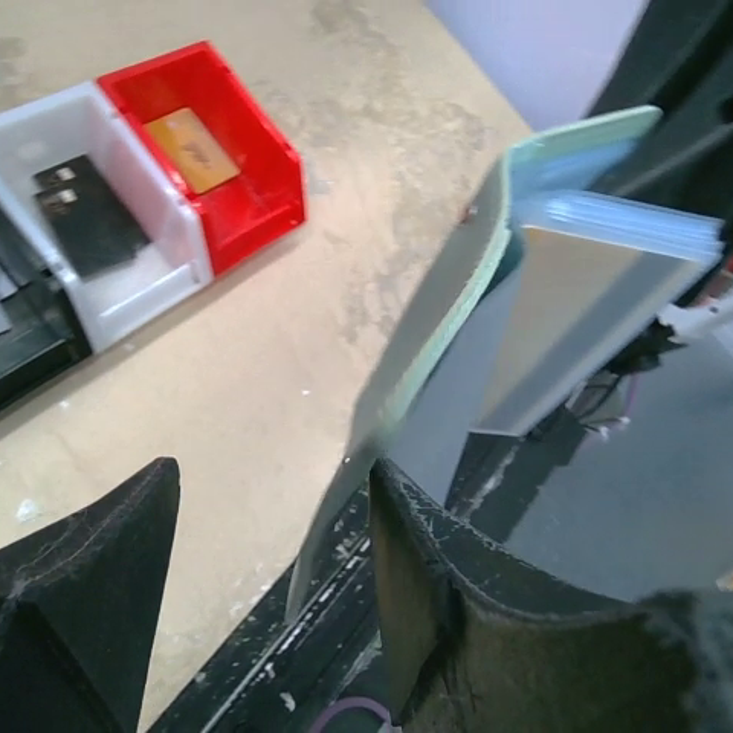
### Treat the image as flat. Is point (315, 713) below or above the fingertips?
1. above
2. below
2.

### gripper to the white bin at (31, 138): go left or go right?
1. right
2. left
2.

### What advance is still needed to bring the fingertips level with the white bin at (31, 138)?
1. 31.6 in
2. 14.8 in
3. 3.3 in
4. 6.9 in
2.

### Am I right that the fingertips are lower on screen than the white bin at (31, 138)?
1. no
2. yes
2.

